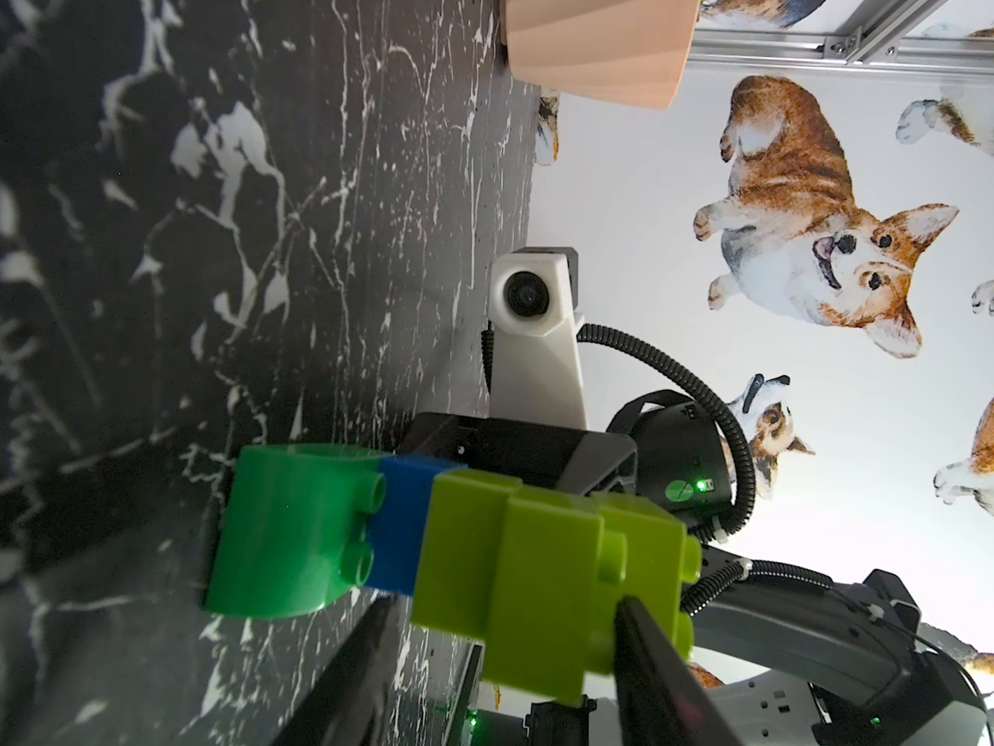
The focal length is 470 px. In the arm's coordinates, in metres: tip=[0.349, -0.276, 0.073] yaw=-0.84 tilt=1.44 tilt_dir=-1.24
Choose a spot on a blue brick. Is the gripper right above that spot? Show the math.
Blue brick: at (407, 525)
Where the gripper would land: (509, 622)
Error right in the picture ≈ 0.018 m, after correcting for the viewing angle (in raw pixels, the point is left of the landing spot)
Error up in the picture ≈ -0.007 m, after correcting for the viewing angle (in raw pixels, the point is above the landing spot)
Picture right, in the arm's axes = (cos(yaw), sin(yaw)) = (cos(-0.84), sin(-0.84)) = (0.667, -0.745)
Picture up, in the arm's axes = (-sin(yaw), cos(yaw)) = (0.745, 0.667)
Move = error right × picture right + error up × picture up = 0.018 × (0.667, -0.745) + (-0.007) × (0.745, 0.667) = (0.007, -0.018) m
Goal = tip + move = (0.349, -0.276) + (0.007, -0.018) = (0.356, -0.294) m
Distance to move = √(0.007² + (-0.018)²) = 0.019 m
Lined up (within 0.02 m)? 0.019 < 0.02, so yes
